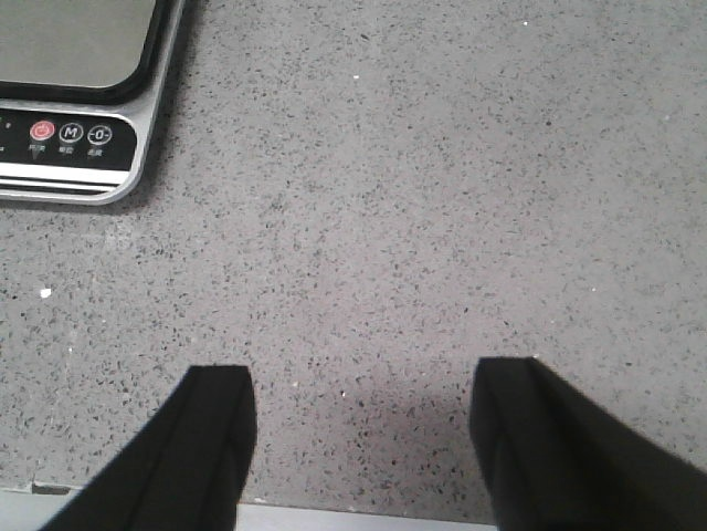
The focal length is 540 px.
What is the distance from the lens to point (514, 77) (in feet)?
1.152

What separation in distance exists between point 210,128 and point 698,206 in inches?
11.28

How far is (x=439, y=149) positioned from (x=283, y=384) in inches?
6.42

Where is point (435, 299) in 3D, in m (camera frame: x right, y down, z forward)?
(0.045, 0.024, 0.283)

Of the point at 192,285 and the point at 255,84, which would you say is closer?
the point at 192,285

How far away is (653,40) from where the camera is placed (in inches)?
14.69

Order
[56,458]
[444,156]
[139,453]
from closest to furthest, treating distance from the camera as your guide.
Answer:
1. [139,453]
2. [56,458]
3. [444,156]

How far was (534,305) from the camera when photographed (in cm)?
28.4

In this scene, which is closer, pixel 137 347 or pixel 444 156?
pixel 137 347

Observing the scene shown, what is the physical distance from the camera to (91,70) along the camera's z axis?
286 millimetres

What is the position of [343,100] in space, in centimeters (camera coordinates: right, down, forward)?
(-0.4, -9.4, 33.5)

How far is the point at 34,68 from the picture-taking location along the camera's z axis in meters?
0.285

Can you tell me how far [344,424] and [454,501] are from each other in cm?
5.9

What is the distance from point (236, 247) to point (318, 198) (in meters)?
0.053

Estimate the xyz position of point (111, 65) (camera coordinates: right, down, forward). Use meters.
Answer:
(-0.126, -0.098, 0.288)

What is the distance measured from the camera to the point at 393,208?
0.999ft

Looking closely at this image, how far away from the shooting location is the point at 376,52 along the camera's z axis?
35.3 cm

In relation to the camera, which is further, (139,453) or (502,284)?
(502,284)

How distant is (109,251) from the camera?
282 millimetres

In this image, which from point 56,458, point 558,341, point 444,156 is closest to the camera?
point 56,458

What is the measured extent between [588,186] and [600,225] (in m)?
0.026

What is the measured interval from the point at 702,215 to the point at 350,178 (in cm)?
20.2

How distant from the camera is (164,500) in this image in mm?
72
